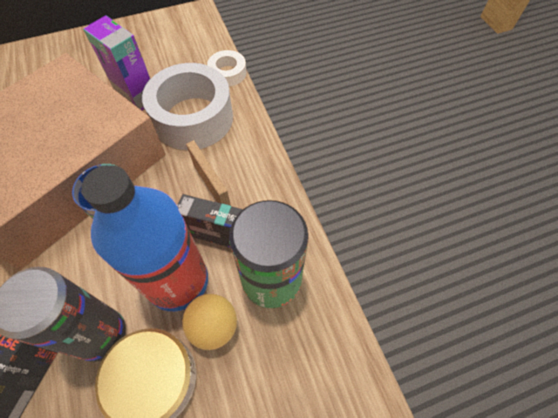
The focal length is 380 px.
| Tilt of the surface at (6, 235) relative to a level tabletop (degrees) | 90 |
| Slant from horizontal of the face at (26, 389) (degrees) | 90 |
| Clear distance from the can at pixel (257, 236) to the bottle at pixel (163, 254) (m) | 0.036 |
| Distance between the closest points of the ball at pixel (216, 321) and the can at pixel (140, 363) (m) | 0.006 |
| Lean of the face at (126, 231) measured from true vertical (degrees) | 29 |
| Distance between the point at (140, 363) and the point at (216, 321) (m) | 0.078 |
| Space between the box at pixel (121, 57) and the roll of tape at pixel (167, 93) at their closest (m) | 0.009 |
